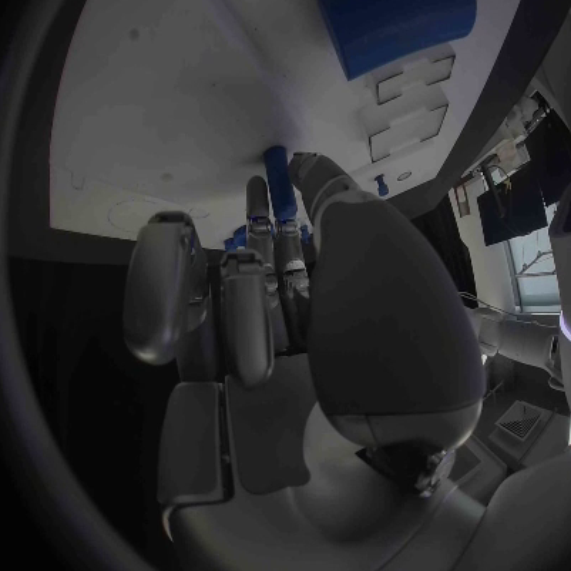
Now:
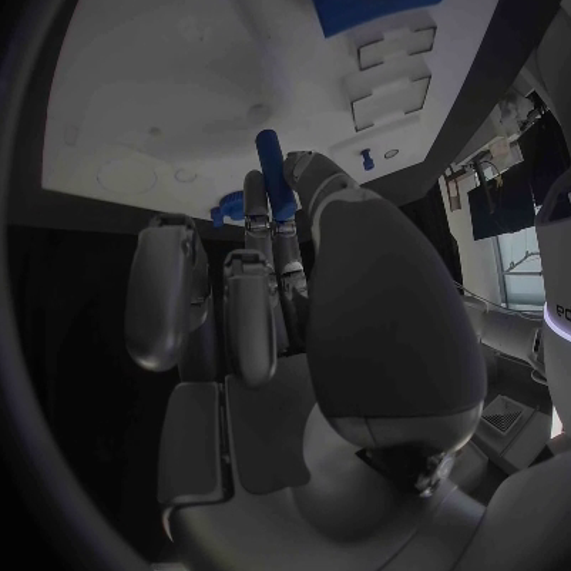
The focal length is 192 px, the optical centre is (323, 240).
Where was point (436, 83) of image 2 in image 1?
[452, 107]
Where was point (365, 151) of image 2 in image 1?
[379, 177]
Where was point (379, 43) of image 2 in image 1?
[398, 76]
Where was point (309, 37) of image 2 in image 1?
[326, 73]
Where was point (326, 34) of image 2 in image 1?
[349, 77]
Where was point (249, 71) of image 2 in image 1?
[264, 113]
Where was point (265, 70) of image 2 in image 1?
[280, 111]
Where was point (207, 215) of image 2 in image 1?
[220, 246]
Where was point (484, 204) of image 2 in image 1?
[494, 209]
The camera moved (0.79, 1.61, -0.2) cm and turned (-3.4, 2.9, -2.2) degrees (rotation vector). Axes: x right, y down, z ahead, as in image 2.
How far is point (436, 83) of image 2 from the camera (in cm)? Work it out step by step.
Match in image 1: (452, 107)
Lens distortion: too large to triangulate
Depth ≈ 14.2 cm
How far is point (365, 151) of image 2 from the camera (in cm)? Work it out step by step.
Match in image 1: (379, 177)
Lens distortion: too large to triangulate
Depth ≈ 22.4 cm
